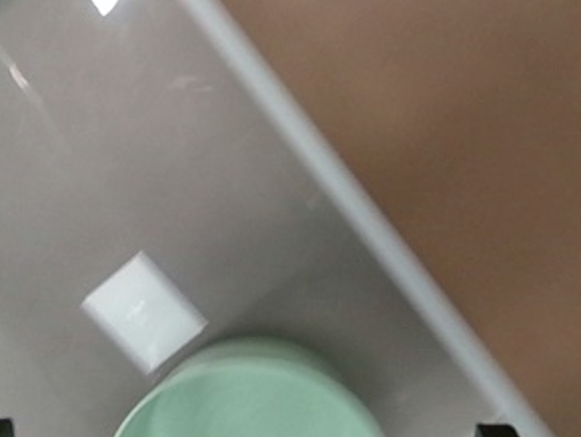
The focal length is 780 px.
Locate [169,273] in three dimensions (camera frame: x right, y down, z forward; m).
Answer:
(-0.054, 0.024, 0.350)

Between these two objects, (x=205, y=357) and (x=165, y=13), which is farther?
(x=205, y=357)

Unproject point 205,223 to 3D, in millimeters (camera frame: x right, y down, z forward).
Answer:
(-37, 2, 343)

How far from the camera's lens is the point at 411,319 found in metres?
0.357

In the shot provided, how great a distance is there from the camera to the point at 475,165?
33.7 centimetres

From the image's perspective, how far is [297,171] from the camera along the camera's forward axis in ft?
1.106

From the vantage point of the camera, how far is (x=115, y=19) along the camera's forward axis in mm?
317

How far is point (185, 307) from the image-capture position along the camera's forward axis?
35.4cm

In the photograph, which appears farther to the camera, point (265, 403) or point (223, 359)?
point (265, 403)

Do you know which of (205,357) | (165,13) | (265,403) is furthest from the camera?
(265,403)

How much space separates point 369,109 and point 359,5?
4.4cm

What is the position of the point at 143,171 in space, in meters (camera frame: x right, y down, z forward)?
(-0.064, -0.021, 0.336)

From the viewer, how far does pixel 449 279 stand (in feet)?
1.154

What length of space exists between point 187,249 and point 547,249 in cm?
16.0

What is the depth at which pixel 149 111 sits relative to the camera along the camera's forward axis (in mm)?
328

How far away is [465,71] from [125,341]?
193 mm

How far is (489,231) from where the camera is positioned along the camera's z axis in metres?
0.345

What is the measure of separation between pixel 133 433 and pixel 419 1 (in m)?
0.221

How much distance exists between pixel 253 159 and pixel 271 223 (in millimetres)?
30

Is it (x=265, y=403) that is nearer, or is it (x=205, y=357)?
(x=205, y=357)

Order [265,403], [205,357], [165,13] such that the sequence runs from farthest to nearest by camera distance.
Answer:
[265,403]
[205,357]
[165,13]

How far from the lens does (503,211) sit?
0.343m

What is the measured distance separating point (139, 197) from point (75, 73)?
60mm
